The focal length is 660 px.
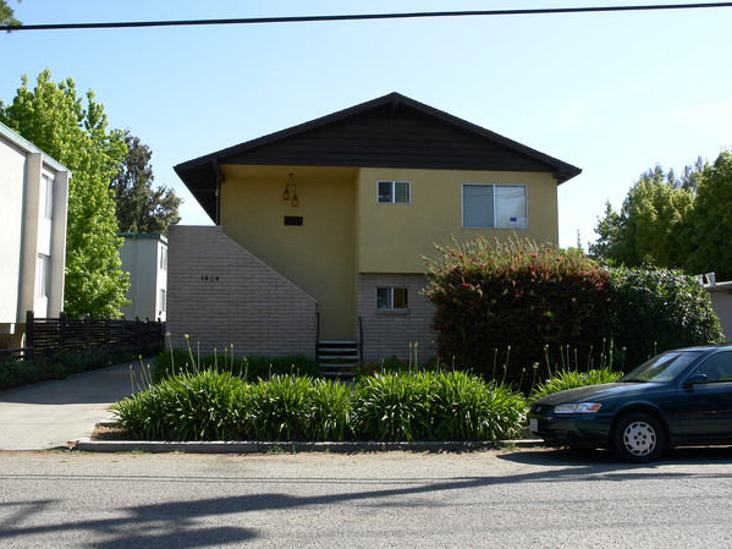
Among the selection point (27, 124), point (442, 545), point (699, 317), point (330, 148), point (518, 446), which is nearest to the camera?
point (442, 545)

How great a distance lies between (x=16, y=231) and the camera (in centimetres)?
2127

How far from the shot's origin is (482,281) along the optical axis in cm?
1287

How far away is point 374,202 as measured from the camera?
1800cm

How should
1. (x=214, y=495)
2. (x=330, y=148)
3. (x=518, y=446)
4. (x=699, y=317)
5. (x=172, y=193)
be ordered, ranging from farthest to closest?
(x=172, y=193), (x=330, y=148), (x=699, y=317), (x=518, y=446), (x=214, y=495)

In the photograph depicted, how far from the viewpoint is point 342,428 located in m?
9.70

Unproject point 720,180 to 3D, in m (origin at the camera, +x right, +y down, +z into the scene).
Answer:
(18.78, -4.99, 34.78)

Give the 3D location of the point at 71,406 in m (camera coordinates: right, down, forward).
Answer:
(-5.67, 2.54, 12.75)

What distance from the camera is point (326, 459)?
347 inches

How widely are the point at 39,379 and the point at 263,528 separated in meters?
13.8

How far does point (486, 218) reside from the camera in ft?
60.2

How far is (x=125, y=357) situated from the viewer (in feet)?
80.5

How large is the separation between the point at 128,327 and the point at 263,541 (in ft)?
80.8

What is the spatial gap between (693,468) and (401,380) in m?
4.21

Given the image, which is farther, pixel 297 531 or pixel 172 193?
pixel 172 193

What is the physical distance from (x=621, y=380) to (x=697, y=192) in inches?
1271

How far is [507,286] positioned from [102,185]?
2486 centimetres

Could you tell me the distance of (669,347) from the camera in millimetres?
13114

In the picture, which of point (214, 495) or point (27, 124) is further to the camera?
point (27, 124)

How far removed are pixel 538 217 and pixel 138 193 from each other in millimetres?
45495

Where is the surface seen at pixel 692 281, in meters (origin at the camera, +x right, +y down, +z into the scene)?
(6.73, 0.15, 13.54)

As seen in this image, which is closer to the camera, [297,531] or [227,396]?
[297,531]

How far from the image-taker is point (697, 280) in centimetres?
1360
